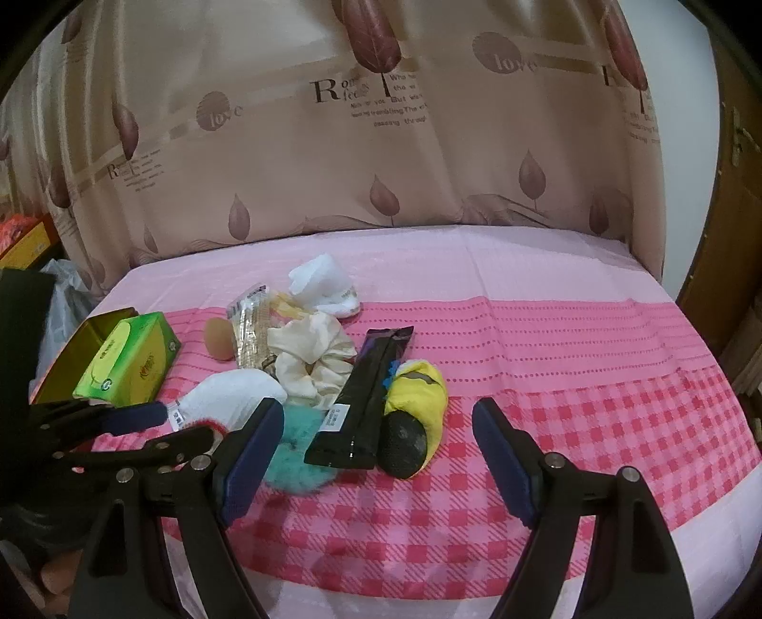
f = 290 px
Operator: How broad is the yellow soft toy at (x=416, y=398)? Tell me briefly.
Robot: The physical width of the yellow soft toy at (x=416, y=398) comes out to 40 mm.
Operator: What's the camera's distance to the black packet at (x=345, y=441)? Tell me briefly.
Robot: The black packet at (x=345, y=441) is at a depth of 174 mm.
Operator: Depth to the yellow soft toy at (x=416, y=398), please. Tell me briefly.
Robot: The distance between the lens and the yellow soft toy at (x=416, y=398) is 196 mm.
